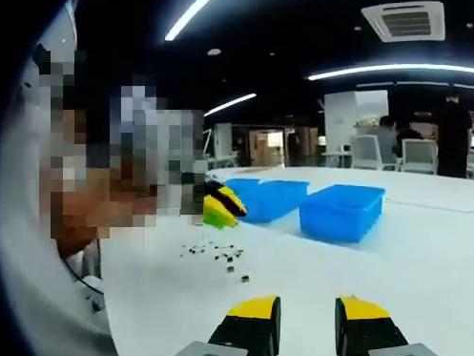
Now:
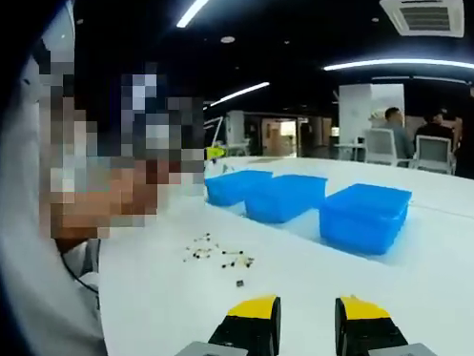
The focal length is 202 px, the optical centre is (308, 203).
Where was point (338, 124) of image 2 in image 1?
[324, 133]
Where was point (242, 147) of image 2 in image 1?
[230, 159]
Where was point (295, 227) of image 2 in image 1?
[280, 225]
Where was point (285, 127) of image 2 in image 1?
[272, 138]
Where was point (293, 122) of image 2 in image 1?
[280, 133]
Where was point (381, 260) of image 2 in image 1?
[356, 248]
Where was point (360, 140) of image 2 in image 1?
[346, 148]
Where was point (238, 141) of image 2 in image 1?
[226, 154]
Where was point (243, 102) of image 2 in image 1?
[231, 114]
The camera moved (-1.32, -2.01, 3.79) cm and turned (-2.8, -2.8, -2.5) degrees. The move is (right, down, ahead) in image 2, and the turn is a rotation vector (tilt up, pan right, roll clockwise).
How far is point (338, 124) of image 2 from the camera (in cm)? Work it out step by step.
Match in image 1: (324, 133)
Lens distortion: small
Without the rotation = (324, 133) rotated by (2.8, 2.8, 2.5) degrees = (338, 122)
Shift in y = 122 - 124 = -2 px, too small to triangulate
Depth by eye ~ 458.1 cm
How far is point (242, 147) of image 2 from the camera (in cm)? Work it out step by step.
Match in image 1: (230, 159)
Lens distortion: too large to triangulate
Depth by eye ~ 448.0 cm
